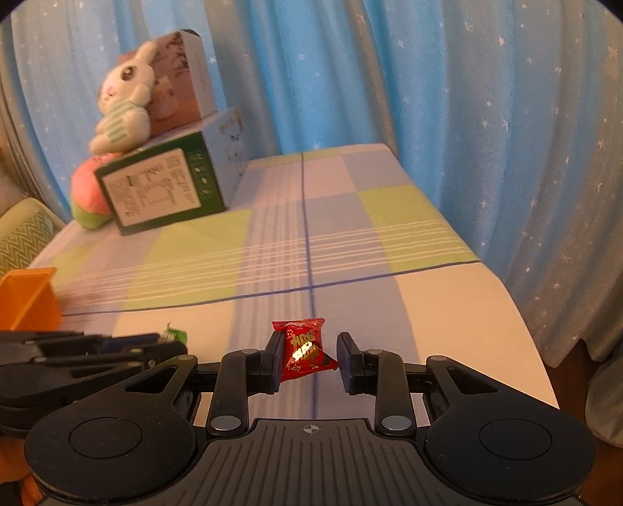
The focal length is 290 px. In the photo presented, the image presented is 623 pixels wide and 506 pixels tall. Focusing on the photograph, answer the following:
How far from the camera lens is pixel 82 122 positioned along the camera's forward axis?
72.2 cm

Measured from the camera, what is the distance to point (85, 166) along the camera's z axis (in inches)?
17.46

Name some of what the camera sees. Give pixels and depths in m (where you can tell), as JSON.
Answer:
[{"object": "small red snack packet", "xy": [303, 346], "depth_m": 0.142}, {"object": "green box", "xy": [164, 190], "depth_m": 0.384}, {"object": "blue curtain", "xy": [487, 136], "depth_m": 0.494}, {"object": "orange container", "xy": [29, 299]}, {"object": "pink plush", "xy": [88, 190], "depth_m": 0.414}, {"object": "plush rabbit", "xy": [124, 101], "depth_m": 0.327}]

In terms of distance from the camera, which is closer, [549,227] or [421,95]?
[421,95]

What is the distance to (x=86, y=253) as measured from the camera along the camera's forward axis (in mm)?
415

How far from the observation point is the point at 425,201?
0.353m

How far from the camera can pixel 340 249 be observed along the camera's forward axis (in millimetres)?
302

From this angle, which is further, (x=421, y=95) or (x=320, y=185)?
(x=421, y=95)

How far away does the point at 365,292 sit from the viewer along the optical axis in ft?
0.826

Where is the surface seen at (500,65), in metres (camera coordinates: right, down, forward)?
(0.373, -0.401, 0.376)

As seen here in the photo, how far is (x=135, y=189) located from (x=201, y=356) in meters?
0.304

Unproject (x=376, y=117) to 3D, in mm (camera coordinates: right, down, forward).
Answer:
(136, -312, 534)

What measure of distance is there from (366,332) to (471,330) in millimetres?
86

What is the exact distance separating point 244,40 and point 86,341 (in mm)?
594

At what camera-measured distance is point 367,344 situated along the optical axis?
21.3cm

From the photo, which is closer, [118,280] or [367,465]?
[367,465]

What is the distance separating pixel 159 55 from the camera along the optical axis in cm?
35.4

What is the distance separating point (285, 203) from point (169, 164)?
178mm
